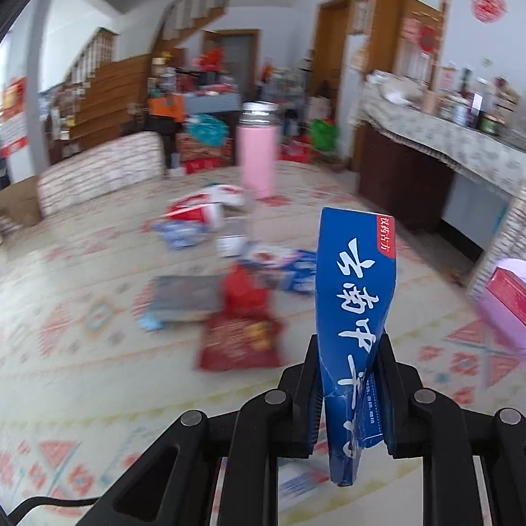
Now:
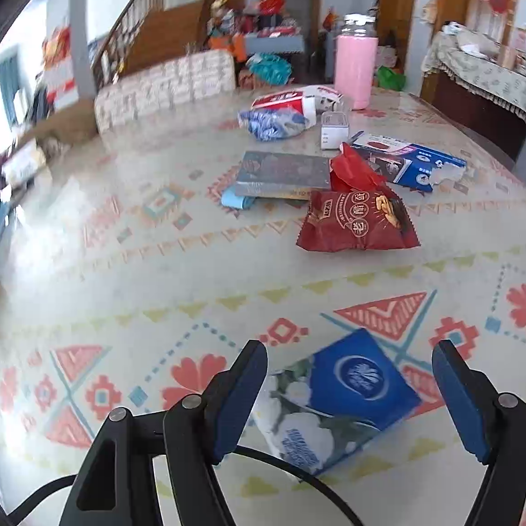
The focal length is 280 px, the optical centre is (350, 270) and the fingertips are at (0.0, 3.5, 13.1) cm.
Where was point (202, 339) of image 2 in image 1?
[140, 439]
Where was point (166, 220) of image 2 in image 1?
[105, 334]
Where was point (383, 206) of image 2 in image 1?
[257, 333]
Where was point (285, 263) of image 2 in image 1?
[194, 378]
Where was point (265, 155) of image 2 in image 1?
[171, 278]
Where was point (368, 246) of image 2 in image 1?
[250, 365]
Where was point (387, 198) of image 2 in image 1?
[262, 322]
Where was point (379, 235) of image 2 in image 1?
[255, 358]
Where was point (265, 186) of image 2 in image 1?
[171, 312]
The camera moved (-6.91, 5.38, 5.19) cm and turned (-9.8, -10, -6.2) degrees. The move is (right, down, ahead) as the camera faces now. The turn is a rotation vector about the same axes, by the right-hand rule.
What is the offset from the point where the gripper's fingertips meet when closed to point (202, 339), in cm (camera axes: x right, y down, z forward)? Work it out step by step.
Same point in image 1: (140, 439)
Lens distortion: too large to triangulate
Estimated depth ≈ 16.1 cm
Right of the camera ≈ -9.7 cm
Down from the camera ≈ 4.5 cm
Offset = (right, down, depth) − fingertips = (-9.7, 4.5, 16.1) − (0.0, 3.5, 13.1) = (-9.7, 1.0, 3.0) cm
Between the fingers? no
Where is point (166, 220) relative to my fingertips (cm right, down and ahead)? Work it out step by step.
Same point in image 1: (105, 334)
Lens distortion: too large to triangulate
Estimated depth ≈ 23.1 cm
Right of the camera ≈ -18.2 cm
Down from the camera ≈ -5.0 cm
Offset = (right, down, depth) − fingertips = (-18.2, -5.0, 23.1) − (0.0, 3.5, 13.1) = (-18.2, -8.5, 10.0) cm
Between the fingers? no
